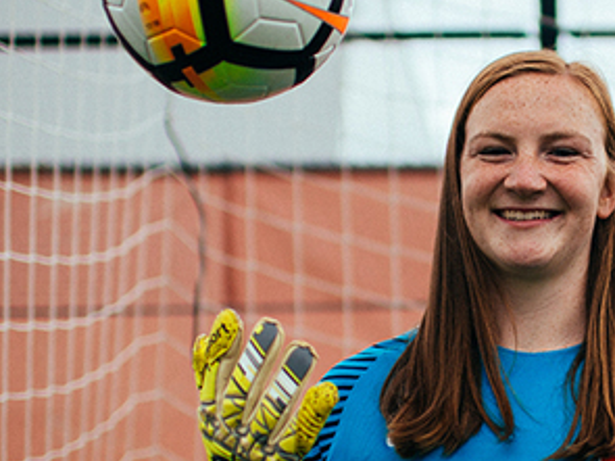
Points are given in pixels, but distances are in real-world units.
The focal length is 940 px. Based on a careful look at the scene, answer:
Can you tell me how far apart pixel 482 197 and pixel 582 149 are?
5.8 inches

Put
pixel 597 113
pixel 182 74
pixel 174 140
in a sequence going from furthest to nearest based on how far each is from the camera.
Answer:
pixel 174 140 → pixel 182 74 → pixel 597 113

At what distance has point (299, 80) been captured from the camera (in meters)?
1.69

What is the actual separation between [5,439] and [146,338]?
0.59 meters

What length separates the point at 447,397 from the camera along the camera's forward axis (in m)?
1.17

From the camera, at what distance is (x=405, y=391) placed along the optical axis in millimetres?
1223

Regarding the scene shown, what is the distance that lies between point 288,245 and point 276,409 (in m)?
2.71

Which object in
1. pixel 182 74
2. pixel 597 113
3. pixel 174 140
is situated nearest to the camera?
pixel 597 113

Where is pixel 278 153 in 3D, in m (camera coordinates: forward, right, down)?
(3.82, -0.10, -0.30)

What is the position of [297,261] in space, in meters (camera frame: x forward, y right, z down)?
(3.79, -0.03, 0.13)

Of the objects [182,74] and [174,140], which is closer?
[182,74]

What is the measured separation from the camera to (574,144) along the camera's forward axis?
1.19m

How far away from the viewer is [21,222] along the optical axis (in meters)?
3.77

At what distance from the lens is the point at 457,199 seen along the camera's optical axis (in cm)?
129

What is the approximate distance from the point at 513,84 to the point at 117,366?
2701 millimetres

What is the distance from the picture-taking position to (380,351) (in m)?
1.34

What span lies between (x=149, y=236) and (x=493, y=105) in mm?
2693

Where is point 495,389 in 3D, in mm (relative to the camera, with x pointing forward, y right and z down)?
(1167, 237, 201)

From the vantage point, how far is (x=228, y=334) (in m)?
1.16

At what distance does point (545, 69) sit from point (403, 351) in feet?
1.43

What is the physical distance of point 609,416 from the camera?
1.11 meters
